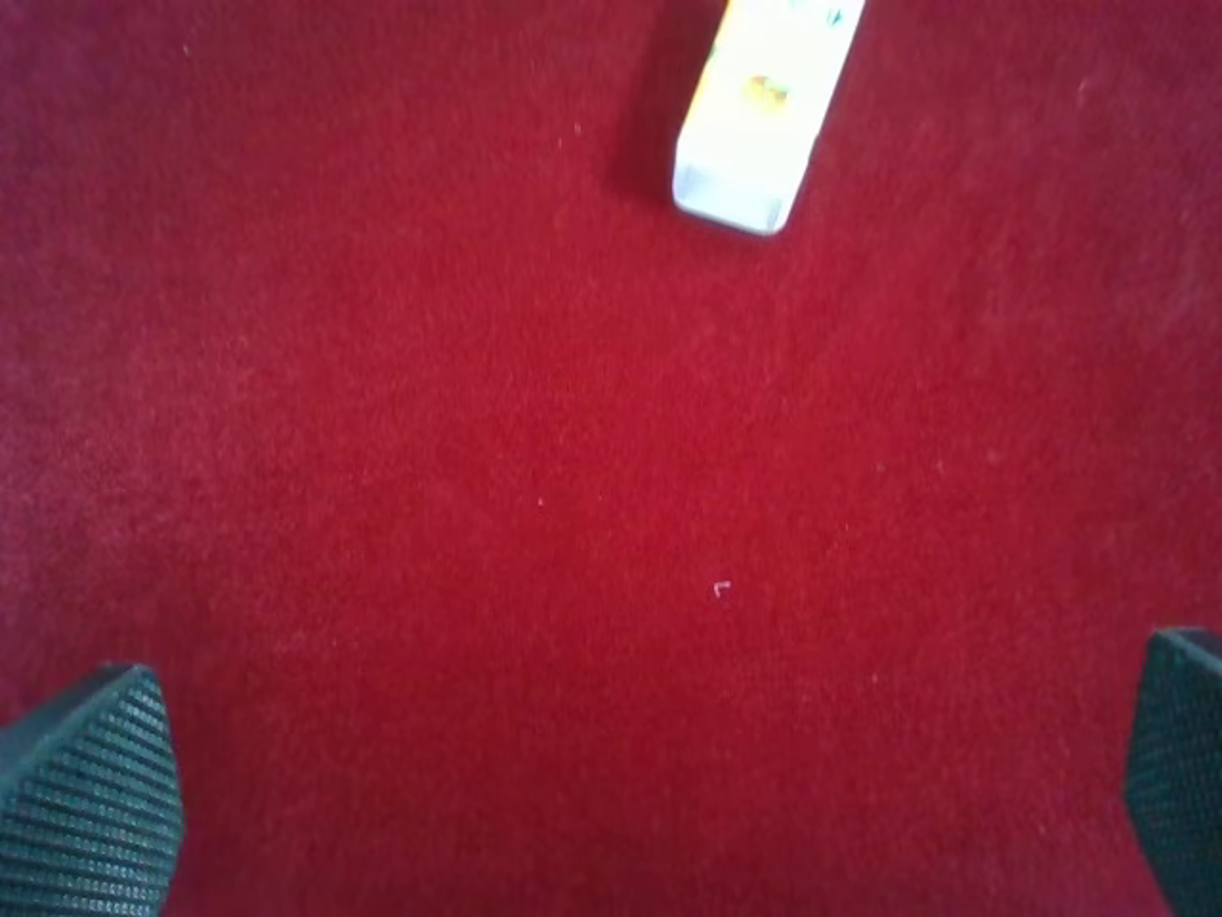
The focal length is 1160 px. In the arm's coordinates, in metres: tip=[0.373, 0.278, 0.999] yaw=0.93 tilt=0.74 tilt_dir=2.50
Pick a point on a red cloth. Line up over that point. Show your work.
Red cloth: pixel (401, 428)
Where the gripper would land: (636, 817)
Error right in the image ≈ -0.075 m
Error up in the image ≈ 0.126 m
Image right, in the arm's axes = (cos(yaw), sin(yaw)) = (cos(0.93), sin(0.93)) = (0.598, 0.802)
Image up, in the arm's axes = (-sin(yaw), cos(yaw)) = (-0.802, 0.598)
Move = error right * image right + error up * image up = -0.075 * (0.598, 0.802) + 0.126 * (-0.802, 0.598) = (-0.146, 0.015) m
Target = tip + move = (0.373, 0.278) + (-0.146, 0.015) = (0.227, 0.293) m
Distance to move = sqrt((-0.146)^2 + 0.015^2) = 0.147 m
Already lined up (within 0.02 m)? 0.147 >= 0.02, so no
